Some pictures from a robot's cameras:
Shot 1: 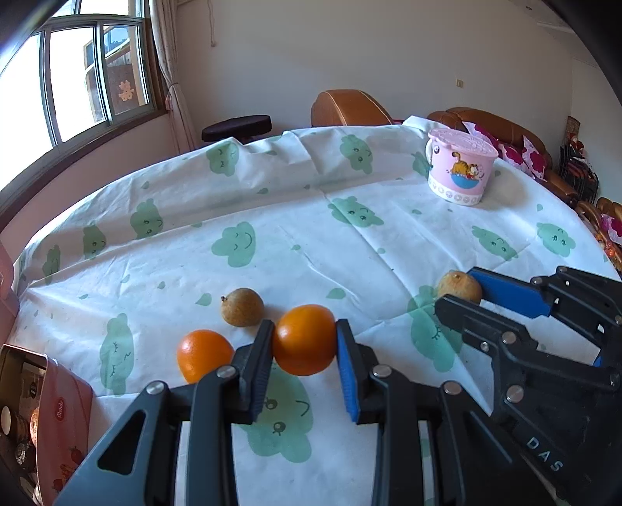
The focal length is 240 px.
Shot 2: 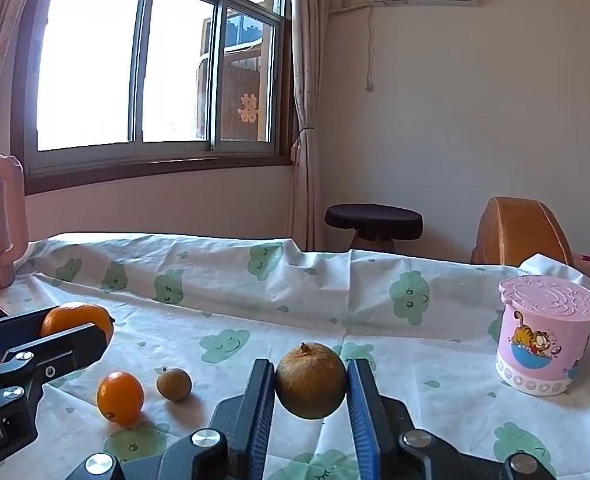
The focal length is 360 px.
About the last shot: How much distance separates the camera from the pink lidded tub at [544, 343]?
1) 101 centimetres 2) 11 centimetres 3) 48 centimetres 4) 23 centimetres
4
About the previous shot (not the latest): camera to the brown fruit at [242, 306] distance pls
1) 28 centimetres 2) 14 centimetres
2
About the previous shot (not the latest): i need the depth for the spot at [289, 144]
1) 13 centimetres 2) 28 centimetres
2
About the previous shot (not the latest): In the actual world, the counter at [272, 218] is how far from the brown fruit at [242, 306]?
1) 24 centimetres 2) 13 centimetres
2
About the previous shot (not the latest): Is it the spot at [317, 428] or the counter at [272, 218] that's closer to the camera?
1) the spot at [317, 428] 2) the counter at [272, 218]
1
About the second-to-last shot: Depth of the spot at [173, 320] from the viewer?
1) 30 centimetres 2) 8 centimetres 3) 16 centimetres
3
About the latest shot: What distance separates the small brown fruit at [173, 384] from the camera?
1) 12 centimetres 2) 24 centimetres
2
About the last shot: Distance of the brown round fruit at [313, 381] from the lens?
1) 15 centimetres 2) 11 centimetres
2
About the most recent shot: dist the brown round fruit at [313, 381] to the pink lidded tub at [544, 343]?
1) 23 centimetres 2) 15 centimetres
1
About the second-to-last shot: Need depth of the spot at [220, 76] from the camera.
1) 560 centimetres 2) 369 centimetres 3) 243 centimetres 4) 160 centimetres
4
